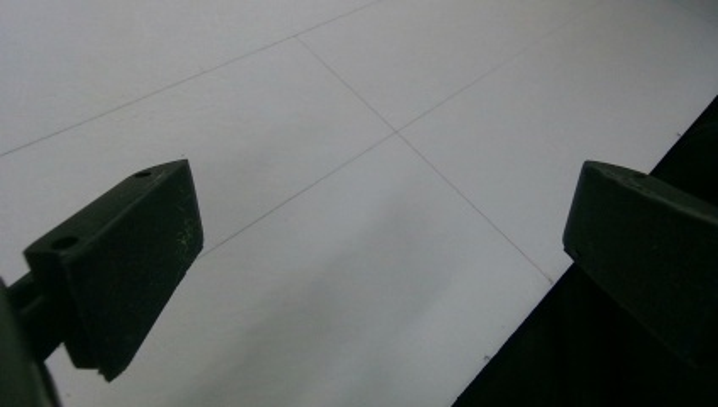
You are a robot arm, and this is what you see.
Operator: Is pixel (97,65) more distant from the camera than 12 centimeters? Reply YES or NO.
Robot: YES
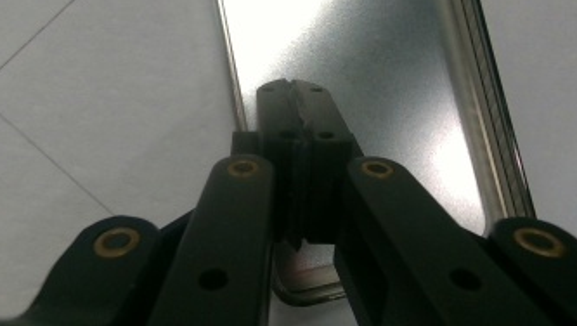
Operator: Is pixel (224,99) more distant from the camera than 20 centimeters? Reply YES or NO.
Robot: NO
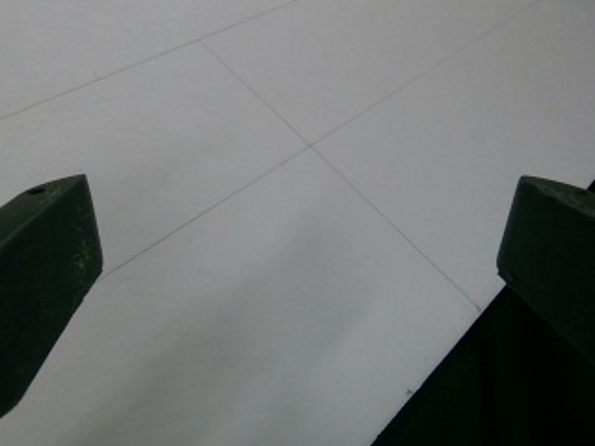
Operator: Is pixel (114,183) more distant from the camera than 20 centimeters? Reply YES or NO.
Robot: NO
